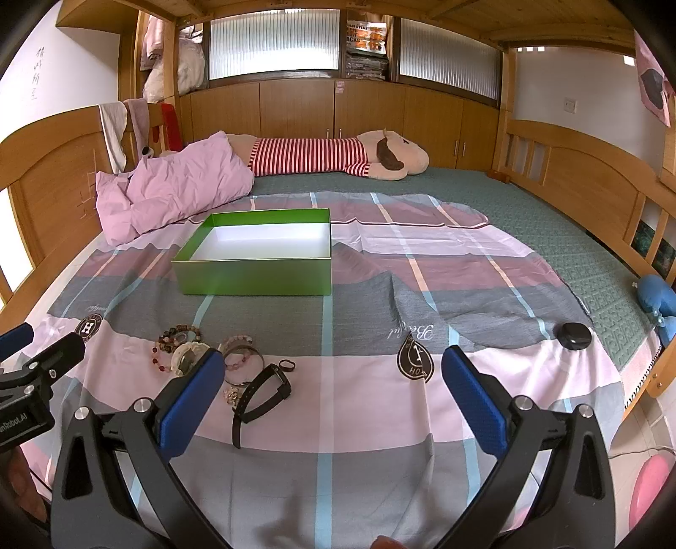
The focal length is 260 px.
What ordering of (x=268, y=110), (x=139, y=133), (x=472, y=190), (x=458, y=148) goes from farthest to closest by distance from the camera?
(x=458, y=148)
(x=268, y=110)
(x=472, y=190)
(x=139, y=133)

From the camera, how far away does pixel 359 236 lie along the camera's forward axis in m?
0.600

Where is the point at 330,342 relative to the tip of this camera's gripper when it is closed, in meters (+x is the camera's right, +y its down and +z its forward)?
(-0.006, 0.056, 0.220)

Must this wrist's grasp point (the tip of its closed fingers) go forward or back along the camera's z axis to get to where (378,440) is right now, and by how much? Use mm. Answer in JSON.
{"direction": "forward", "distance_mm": 105}

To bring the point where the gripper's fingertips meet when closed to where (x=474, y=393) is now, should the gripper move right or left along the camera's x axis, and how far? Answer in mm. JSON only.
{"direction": "right", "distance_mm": 49}

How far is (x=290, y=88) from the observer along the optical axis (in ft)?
3.436

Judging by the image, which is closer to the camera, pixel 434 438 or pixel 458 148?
pixel 434 438

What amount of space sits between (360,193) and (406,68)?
0.945 meters

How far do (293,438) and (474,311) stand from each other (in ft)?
1.121

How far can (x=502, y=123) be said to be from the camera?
1170 millimetres

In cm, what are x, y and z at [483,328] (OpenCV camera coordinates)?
(23.4, 8.5, 35.7)

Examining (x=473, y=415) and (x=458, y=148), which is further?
(x=458, y=148)

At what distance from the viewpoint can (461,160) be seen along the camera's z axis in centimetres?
135.0

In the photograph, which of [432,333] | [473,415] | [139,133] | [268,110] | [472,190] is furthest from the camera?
[268,110]

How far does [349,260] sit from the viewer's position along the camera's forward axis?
495 mm

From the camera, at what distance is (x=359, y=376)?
0.305 metres

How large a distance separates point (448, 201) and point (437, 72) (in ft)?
3.055

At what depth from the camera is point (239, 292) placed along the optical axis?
0.416m

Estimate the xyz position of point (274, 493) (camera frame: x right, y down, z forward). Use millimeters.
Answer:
(-58, 212, 181)

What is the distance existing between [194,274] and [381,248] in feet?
1.237

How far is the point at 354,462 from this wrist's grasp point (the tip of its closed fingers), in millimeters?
177

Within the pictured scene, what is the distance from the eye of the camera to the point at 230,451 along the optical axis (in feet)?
0.701

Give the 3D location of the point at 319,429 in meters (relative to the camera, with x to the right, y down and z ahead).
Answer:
(-0.016, 0.166, 0.246)

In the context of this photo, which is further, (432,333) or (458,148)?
(458,148)

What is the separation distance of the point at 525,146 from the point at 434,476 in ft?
5.394

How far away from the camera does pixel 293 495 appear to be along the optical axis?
18.2 centimetres

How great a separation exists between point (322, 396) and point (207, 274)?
264mm
